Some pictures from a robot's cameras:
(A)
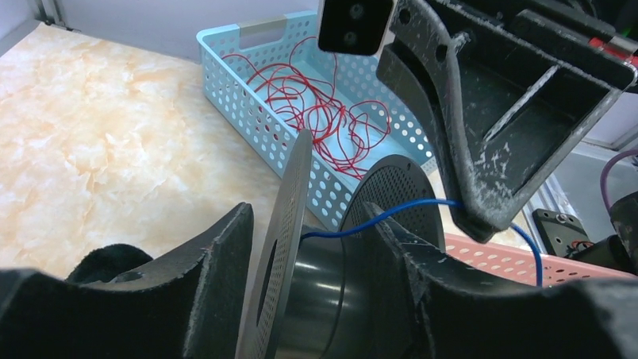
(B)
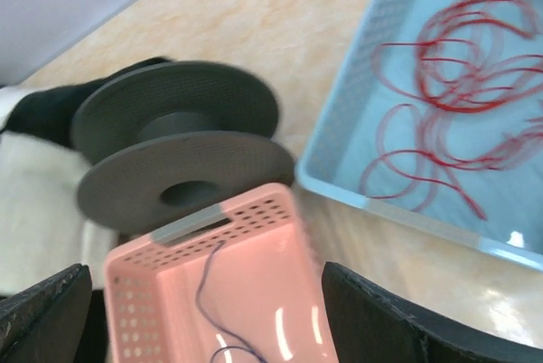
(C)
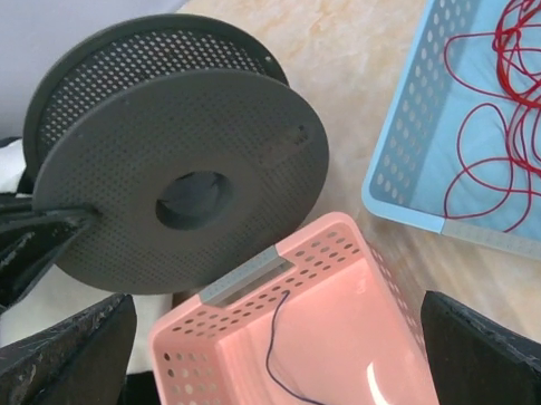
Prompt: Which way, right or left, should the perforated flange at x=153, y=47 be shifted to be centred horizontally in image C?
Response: right

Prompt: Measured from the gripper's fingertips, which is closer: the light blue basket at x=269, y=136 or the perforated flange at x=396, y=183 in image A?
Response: perforated flange

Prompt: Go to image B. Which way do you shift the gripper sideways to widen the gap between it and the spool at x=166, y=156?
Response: right

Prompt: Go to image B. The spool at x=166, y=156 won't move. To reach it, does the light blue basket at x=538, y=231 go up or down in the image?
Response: up

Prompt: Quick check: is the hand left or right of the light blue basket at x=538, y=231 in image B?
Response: left

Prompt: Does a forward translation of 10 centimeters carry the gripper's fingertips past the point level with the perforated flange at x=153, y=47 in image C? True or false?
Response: False

